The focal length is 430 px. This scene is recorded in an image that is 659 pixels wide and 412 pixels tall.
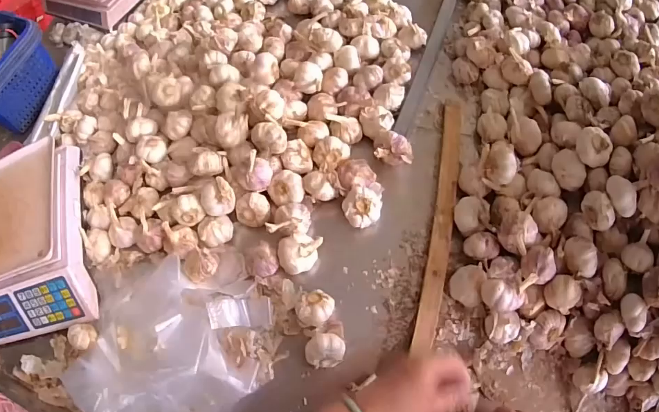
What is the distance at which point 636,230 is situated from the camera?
46.2cm

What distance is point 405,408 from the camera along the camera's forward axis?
0.373 meters

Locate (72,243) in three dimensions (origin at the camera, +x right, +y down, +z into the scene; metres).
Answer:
(-0.382, 0.054, 0.551)

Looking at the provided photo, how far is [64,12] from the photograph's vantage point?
831 mm

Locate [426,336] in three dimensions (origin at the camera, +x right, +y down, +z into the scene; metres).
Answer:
(0.130, 0.165, 0.523)

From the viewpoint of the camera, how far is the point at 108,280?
59.8cm

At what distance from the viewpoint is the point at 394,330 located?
550 millimetres

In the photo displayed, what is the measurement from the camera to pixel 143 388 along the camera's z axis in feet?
1.530

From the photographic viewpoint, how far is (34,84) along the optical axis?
712 mm

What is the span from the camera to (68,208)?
1.885 feet

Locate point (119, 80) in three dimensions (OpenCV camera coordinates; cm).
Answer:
(-39.4, -24.9, 72.3)

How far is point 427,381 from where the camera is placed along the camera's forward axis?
0.390 m
